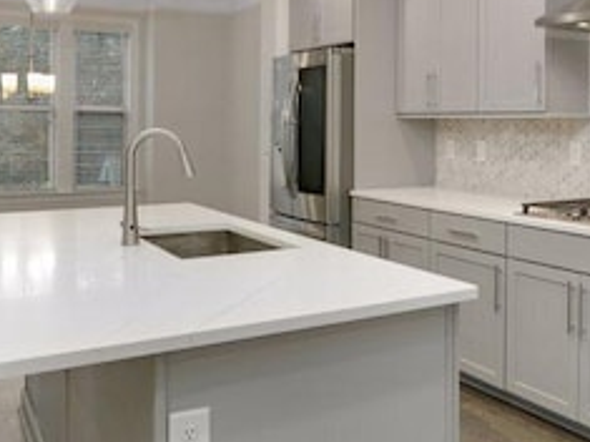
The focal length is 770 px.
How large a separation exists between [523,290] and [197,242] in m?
1.39

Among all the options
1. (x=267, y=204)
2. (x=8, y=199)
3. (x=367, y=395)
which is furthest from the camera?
(x=8, y=199)

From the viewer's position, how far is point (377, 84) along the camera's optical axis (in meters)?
4.68

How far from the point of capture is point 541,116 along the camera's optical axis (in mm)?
3731

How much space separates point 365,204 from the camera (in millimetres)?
4523

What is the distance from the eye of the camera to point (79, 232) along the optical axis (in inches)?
119

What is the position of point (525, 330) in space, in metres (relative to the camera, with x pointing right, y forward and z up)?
(1.02, 3.33, -0.48)

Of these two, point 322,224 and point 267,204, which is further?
point 267,204

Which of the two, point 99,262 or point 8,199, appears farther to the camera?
point 8,199

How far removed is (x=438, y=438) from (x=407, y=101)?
2.93 meters

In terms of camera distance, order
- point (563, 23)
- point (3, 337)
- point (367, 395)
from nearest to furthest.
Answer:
point (3, 337) → point (367, 395) → point (563, 23)

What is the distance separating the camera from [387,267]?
7.15 ft

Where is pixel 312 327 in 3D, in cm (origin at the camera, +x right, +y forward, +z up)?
(5, 175, -23)

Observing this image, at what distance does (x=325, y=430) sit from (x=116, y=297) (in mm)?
568

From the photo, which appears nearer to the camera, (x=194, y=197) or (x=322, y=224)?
(x=322, y=224)

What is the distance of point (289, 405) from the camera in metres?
1.80

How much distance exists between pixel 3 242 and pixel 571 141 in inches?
103

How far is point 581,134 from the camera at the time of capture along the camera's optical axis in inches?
148

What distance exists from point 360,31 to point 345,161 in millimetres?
793

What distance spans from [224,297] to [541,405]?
6.44 ft

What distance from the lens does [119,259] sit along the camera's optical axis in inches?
95.8

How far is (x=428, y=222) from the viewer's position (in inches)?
155

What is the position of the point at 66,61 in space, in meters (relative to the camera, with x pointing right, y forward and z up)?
(-2.22, 8.22, 1.64)
